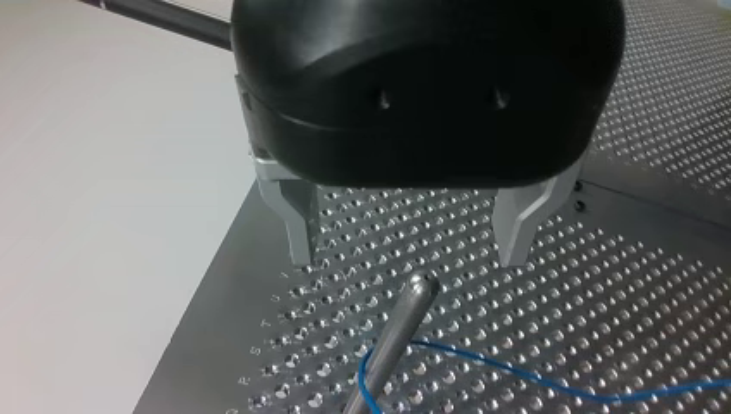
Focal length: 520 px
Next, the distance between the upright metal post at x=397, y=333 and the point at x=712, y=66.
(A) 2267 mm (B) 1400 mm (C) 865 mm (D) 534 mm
C
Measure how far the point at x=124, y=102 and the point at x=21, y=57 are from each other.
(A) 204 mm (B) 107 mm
B
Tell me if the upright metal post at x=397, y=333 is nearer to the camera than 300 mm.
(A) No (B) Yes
B
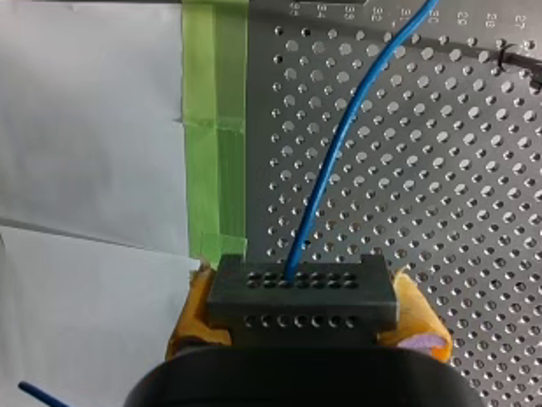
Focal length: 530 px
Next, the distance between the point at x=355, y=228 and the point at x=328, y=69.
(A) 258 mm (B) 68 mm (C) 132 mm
C
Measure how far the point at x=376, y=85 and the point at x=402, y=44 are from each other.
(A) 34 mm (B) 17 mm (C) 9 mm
A
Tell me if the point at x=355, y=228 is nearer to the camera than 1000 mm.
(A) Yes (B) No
A
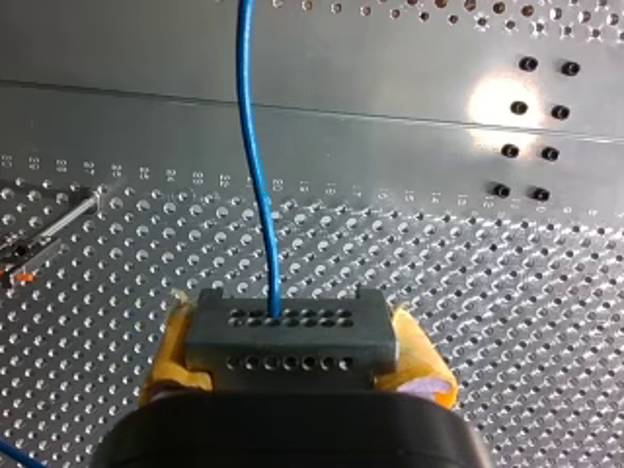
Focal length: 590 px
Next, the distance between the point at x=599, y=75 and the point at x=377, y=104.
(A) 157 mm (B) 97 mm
A
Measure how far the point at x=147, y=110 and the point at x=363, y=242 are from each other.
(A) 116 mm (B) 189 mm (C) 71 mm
B
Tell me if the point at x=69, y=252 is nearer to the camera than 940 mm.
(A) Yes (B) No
A
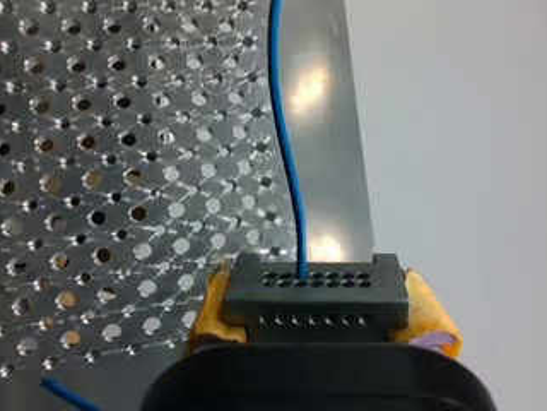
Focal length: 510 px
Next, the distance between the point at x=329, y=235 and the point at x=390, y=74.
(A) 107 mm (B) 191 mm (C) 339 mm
A
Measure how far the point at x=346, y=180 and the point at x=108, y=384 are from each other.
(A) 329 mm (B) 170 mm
B
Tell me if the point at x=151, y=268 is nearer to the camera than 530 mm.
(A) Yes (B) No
A
